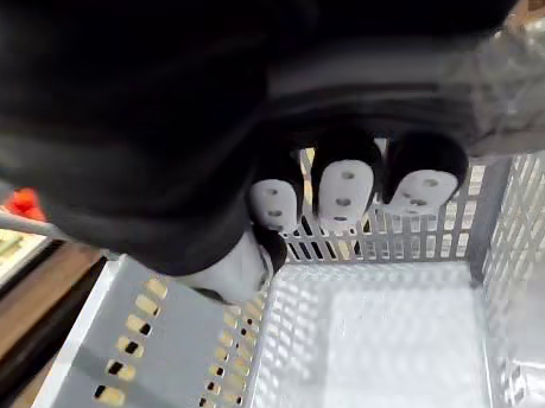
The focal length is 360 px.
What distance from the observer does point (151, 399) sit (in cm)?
23.3

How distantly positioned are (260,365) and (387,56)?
0.349 meters

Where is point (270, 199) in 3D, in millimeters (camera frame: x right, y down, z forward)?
(-1, -1, 91)

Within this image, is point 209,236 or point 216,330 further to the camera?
point 216,330

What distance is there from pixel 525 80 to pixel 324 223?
53 mm

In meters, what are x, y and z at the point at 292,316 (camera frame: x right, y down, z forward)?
(0.022, 0.122, 0.380)

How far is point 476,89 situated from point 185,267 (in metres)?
0.069

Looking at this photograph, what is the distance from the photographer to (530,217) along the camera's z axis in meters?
0.226

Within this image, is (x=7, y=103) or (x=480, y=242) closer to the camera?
(x=7, y=103)

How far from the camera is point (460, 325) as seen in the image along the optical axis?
32.2 cm

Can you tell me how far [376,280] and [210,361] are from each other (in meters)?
0.191

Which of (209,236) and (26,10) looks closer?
(26,10)

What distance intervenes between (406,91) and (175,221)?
0.051 meters

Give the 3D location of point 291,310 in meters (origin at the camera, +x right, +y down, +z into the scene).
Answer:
(0.021, 0.117, 0.385)

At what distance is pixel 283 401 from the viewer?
327 mm

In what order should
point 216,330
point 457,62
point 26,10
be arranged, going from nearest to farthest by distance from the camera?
point 26,10
point 457,62
point 216,330

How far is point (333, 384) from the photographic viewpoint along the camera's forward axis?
1.062ft

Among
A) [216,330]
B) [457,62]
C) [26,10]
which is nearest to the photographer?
[26,10]

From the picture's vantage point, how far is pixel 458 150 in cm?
8.0

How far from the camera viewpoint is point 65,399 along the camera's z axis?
18.2cm

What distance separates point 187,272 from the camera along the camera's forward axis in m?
0.083

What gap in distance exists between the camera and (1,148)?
0.181ft

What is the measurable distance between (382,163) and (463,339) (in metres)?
0.301
